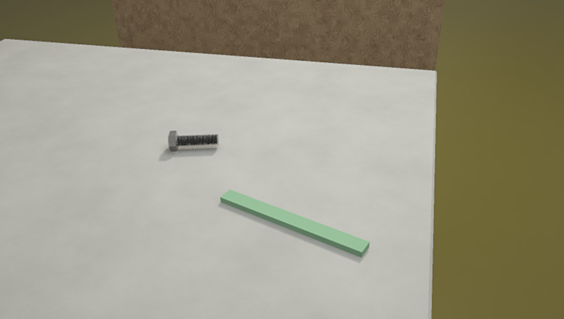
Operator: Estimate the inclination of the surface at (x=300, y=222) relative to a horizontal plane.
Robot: ~0°
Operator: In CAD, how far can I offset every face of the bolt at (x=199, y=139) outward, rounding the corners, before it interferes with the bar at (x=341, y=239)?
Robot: ~68 millimeters
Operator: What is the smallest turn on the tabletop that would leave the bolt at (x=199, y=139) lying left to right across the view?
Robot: ~2°
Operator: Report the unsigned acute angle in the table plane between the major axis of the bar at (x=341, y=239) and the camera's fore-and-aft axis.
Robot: ~56°
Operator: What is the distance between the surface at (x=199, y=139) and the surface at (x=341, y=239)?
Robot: ~168 millimeters
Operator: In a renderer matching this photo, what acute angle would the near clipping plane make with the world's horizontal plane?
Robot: ~58°
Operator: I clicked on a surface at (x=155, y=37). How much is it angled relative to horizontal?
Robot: ~90°
